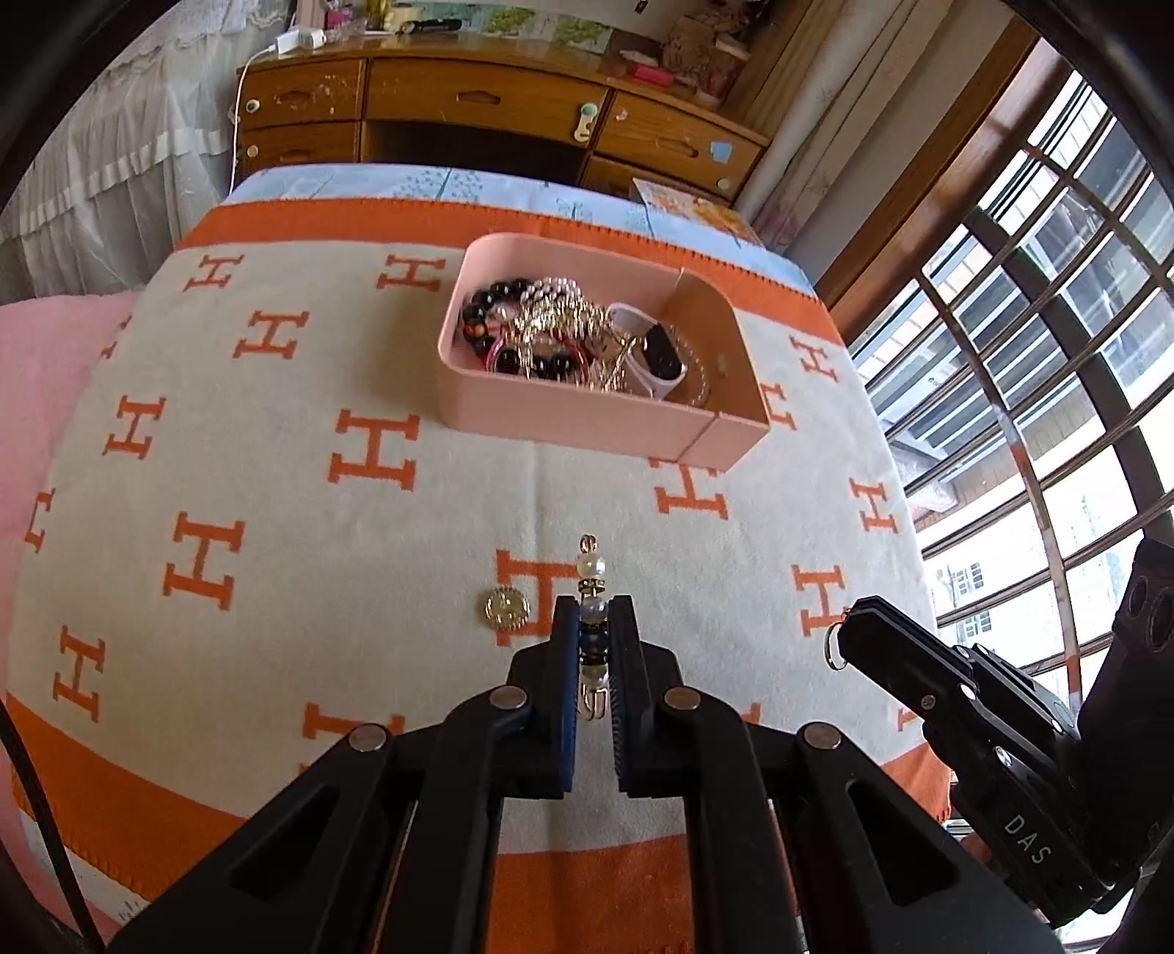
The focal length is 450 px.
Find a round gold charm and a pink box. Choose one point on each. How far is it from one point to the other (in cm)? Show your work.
Round gold charm: pixel (507, 607), depth ≈ 19.4 cm
Pink box: pixel (503, 405), depth ≈ 21.2 cm
Difference across the image ≈ 9.3 cm
Depth difference = 21.2 − 19.4 = 1.8 cm
Distance = √(difference across the image² + depth difference²) = √(9.3² + 1.8²) = 9.5 cm
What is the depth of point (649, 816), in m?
0.168
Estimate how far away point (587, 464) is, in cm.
24.3
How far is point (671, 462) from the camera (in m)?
0.261
